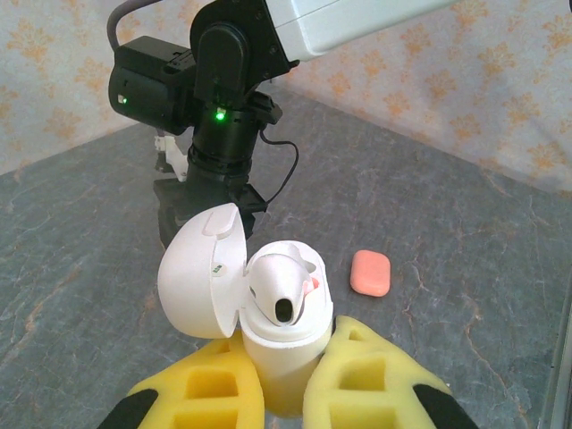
How much distance lies between the surface at (80, 281) and the salmon fleck @ (312, 283), point to point? Tell me briefly.
Answer: About 38.4 cm.
I need to know which is nearer the camera, the surface at (159, 155) or the seated white earbud @ (279, 287). Tell me briefly.
Answer: That would be the seated white earbud @ (279, 287).
I'm wondering how far the white case @ (282, 344) is from the seated white earbud @ (279, 287). Tell me briefly.
Answer: Approximately 1.1 cm.
From where the camera stands, is the surface at (72, 127) or the white case @ (282, 344) closer? Tell me briefly.
Answer: The white case @ (282, 344) sits closer.
Measure the case lid @ (202, 273) to the surface at (72, 127), straight line. Tell me briefly.
Answer: I get 63.0 cm.
Say which is more distant from the camera: the salmon fleck @ (312, 283) or the surface at (162, 353). Tell me briefly.
Answer: The surface at (162, 353) is more distant.
How far away from the viewer does the surface at (120, 382) sit? Tell me briefly.
Answer: I'd say 31.0 cm.
Please give distance of the surface at (162, 353) from the surface at (422, 242). Tell me briefly.
Answer: About 34.6 cm, straight-line.
